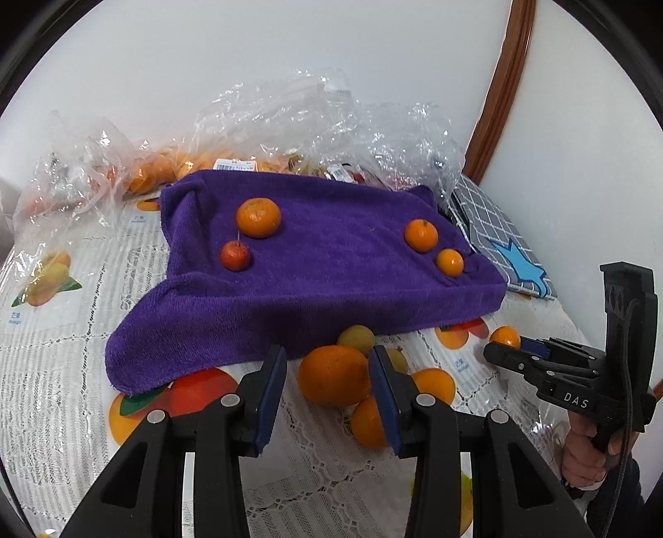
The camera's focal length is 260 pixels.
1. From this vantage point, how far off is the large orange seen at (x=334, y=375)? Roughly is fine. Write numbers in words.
one hundred twenty-one millimetres
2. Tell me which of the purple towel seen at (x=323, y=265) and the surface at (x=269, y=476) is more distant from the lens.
the purple towel seen at (x=323, y=265)
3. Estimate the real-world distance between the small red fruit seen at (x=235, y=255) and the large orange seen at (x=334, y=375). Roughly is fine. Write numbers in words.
one hundred sixteen millimetres
